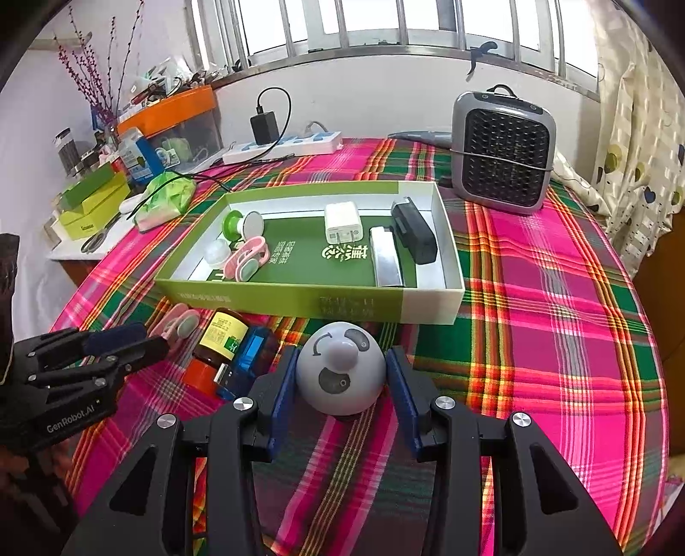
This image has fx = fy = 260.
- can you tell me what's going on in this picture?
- a black robotic gripper is closed around a round white object over a table with a bright plaid cloth, with an open box of small items and a few other things behind it.
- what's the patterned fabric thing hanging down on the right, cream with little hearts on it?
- a curtain
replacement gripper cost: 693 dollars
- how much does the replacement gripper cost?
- 693 dollars
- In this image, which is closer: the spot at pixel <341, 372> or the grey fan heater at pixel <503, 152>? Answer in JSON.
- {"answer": "spot at pixel <341, 372>"}
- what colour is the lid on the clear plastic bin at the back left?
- orange
